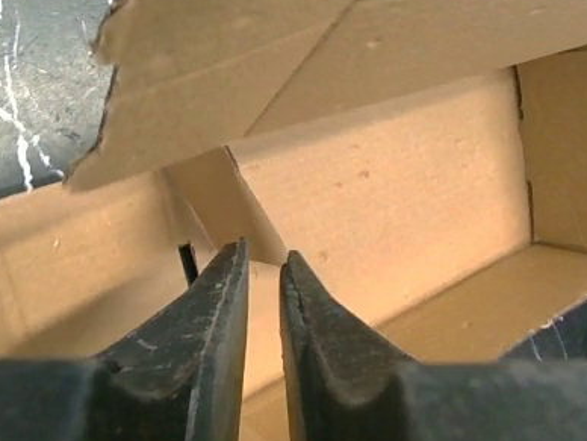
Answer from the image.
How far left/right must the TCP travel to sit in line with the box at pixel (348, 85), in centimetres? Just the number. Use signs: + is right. 1.9
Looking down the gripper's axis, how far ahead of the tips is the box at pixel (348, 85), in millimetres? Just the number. 21
